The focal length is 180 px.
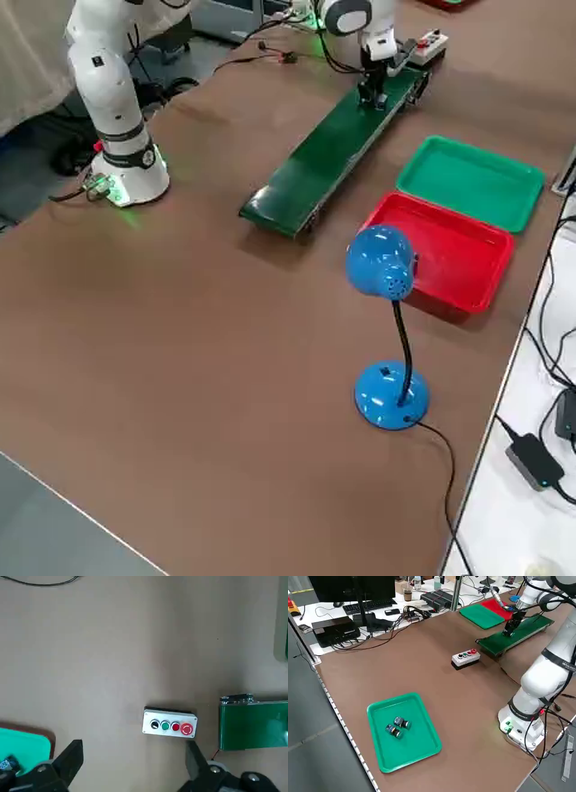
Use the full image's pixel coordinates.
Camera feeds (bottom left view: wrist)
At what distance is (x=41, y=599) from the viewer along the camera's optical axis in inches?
21.84

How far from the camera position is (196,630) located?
58.0 cm

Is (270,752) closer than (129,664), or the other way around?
(129,664)

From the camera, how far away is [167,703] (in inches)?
24.15

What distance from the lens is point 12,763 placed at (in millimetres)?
601

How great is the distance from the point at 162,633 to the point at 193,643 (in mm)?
110

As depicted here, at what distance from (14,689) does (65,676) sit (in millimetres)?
179

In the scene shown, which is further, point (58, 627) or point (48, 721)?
point (48, 721)

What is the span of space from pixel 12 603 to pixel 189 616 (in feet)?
1.874

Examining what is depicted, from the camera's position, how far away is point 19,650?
0.576 m

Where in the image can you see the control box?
(169, 722)

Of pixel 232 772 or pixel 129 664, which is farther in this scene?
pixel 232 772

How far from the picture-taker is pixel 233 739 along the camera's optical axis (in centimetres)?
57.0

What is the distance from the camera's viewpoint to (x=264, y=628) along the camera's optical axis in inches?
23.02

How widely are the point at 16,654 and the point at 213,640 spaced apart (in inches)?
26.05

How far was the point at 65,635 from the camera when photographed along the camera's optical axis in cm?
57.2

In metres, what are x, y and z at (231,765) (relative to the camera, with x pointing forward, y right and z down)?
(0.653, 0.326, 0.301)

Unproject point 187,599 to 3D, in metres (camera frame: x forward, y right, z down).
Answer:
(0.565, 0.140, -0.283)
